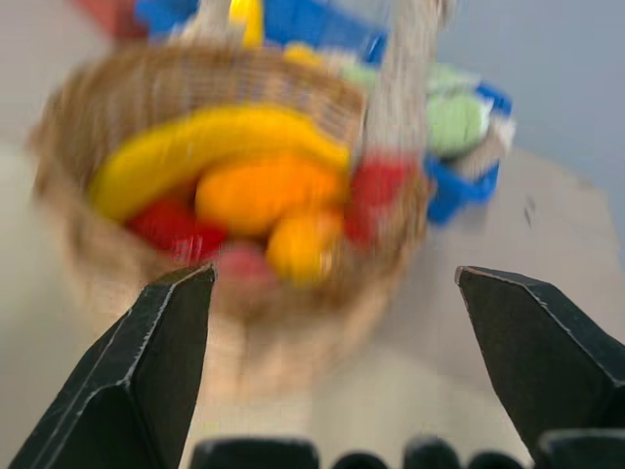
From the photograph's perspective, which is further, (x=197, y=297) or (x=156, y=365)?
(x=197, y=297)

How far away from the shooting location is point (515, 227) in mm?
407

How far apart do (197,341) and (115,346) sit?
2.6 cm

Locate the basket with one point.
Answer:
(274, 342)

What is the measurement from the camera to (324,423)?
0.649ft

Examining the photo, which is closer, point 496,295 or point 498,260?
point 496,295

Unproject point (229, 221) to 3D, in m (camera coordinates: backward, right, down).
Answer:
(-0.243, -0.049, -0.008)

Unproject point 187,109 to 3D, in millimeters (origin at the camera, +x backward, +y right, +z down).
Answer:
(-264, -83, -85)

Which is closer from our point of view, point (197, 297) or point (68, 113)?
point (197, 297)

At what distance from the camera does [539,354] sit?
7.1 centimetres

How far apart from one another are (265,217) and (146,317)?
0.177m

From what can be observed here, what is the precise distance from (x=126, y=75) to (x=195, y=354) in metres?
0.204

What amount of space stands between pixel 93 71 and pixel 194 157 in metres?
0.070

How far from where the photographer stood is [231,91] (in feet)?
0.912

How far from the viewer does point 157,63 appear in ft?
0.788

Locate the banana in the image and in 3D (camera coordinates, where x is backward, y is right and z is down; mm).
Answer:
[216, 148], at (-245, -58, -55)

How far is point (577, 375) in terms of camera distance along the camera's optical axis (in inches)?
2.46

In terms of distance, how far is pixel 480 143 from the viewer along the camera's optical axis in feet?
1.083

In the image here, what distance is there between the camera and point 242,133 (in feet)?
0.812
